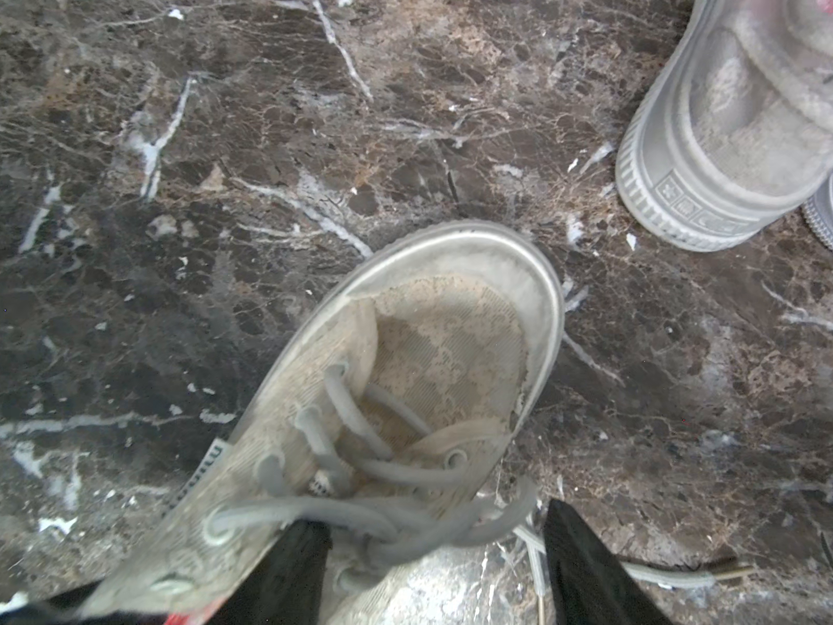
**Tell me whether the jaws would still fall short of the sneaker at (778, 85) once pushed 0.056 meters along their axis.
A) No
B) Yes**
B) Yes

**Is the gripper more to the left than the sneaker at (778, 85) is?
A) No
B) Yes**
B) Yes

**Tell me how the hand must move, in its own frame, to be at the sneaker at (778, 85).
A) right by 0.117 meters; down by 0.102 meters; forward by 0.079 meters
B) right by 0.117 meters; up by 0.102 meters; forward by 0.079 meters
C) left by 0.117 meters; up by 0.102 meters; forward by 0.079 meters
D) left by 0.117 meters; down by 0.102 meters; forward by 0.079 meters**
B) right by 0.117 meters; up by 0.102 meters; forward by 0.079 meters

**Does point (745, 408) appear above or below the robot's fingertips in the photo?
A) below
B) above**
B) above

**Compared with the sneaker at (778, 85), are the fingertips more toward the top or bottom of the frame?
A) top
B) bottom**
B) bottom

